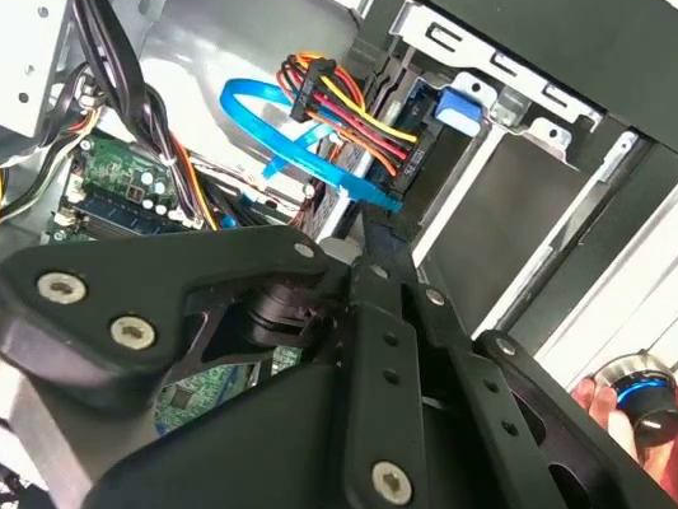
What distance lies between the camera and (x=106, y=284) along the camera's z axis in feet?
0.244

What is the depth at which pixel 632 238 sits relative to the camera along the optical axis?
0.642ft

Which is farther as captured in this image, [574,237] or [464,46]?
[574,237]

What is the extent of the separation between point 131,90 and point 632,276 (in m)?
0.390

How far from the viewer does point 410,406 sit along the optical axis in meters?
0.077

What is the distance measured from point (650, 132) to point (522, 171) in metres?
0.106

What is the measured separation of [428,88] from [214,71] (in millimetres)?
186

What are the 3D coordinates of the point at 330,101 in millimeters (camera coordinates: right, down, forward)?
(-3, -59, 195)

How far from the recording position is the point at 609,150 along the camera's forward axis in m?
0.185

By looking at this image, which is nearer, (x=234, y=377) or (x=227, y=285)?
(x=227, y=285)

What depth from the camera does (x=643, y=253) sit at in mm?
399

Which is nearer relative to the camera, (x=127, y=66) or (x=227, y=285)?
(x=227, y=285)

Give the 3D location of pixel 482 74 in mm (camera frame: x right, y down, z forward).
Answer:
(52, -65, 184)

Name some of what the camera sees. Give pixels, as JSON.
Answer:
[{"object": "blue ring", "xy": [645, 393]}]

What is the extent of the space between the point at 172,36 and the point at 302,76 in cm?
16.6

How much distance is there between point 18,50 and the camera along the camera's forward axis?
0.562 ft

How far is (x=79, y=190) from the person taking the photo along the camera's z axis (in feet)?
1.099

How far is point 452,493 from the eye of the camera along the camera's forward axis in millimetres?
73
